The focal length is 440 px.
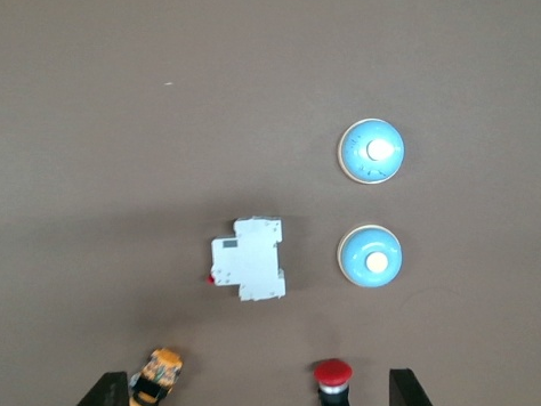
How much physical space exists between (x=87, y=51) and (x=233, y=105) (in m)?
0.15

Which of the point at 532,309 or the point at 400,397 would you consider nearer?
the point at 400,397

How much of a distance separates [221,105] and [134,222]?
0.484 ft

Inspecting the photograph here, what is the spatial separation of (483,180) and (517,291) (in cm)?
12.4

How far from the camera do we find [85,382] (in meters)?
0.46

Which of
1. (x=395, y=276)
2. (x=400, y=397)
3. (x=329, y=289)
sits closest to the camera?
(x=400, y=397)

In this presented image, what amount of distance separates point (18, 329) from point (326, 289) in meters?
0.32

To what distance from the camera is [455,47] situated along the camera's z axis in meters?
0.43

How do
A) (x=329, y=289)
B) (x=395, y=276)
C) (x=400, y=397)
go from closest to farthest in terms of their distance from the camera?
(x=400, y=397) → (x=395, y=276) → (x=329, y=289)

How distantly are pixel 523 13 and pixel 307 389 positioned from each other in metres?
0.44

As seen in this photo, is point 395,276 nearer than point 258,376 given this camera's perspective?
Yes

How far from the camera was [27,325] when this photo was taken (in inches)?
18.14

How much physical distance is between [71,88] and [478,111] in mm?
405

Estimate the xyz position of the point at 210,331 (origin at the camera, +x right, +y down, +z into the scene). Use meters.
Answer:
(-0.062, 0.134, 0.459)

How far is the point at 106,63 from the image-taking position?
1.444ft

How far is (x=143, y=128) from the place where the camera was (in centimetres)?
44.4

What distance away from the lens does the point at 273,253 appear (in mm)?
420

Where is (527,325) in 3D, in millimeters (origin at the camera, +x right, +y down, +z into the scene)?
(274, 131, 452)

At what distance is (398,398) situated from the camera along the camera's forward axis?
0.434ft

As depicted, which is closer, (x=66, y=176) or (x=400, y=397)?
(x=400, y=397)

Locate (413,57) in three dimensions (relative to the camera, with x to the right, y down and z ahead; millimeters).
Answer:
(142, -143, 434)

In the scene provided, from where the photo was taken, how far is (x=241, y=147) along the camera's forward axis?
445 millimetres

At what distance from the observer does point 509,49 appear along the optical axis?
431mm
